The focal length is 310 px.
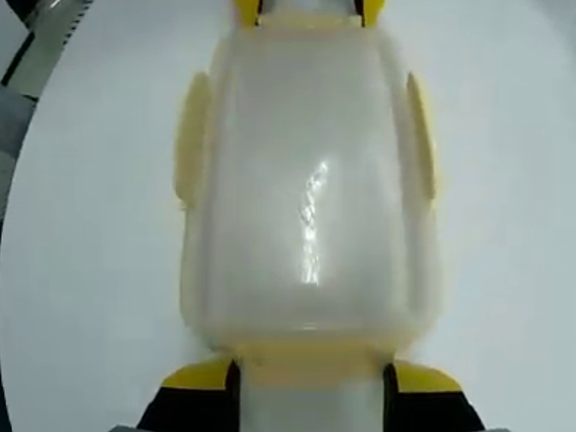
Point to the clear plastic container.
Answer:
(308, 192)

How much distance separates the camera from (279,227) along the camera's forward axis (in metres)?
0.133

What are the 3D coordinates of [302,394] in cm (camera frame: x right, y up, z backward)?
(0.5, -7.6, -11.7)

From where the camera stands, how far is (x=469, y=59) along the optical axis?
0.162m

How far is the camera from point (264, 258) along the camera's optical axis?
130mm

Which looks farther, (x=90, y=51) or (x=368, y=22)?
(x=90, y=51)

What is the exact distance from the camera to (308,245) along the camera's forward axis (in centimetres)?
13.1

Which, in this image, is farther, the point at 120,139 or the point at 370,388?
the point at 120,139

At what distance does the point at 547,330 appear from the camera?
0.114m

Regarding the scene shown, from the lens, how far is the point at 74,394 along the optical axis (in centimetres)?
11.8

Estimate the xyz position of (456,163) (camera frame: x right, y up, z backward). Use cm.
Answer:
(8.6, 2.8, -14.1)

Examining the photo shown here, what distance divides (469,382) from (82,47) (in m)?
0.345

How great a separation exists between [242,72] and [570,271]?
220mm

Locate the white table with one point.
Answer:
[557, 207]

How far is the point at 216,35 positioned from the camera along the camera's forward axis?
0.174 metres

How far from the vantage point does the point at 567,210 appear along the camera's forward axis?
0.131m

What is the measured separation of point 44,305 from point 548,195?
29.9 cm

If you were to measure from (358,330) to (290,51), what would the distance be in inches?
5.86

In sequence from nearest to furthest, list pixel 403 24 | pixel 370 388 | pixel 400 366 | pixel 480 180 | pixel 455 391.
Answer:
pixel 455 391 → pixel 400 366 → pixel 370 388 → pixel 480 180 → pixel 403 24
